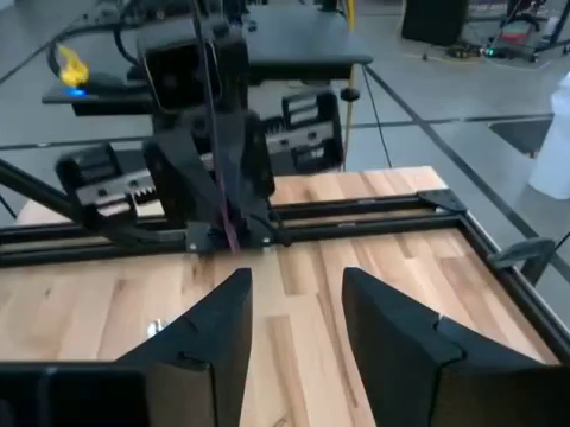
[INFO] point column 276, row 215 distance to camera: 60.4cm
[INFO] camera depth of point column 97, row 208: 24.4cm
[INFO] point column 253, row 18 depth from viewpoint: 112.7cm
